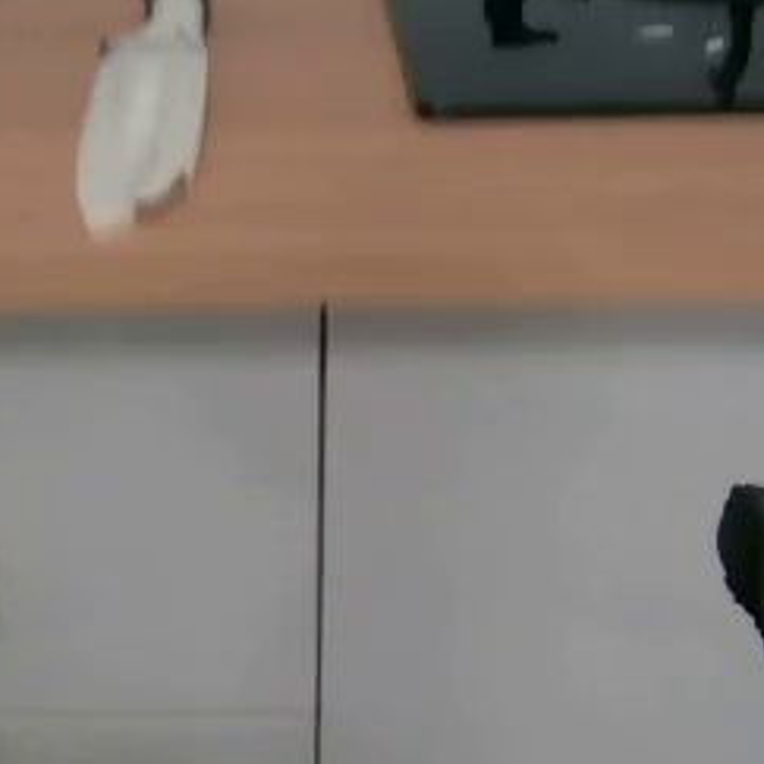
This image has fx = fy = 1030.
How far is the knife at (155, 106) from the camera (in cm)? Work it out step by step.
Real size ≈ 4.0 cm
Edge pixels: (89, 98), (204, 113)
Apparent size = √((204 − 89)² + (113 − 98)²) = 116 px
Distance from the camera = focal length × real size / apparent size = 1030 × 4.0 / 116 = 35.5 cm
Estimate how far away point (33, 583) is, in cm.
41.9
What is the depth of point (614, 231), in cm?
30.5
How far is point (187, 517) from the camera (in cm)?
39.2
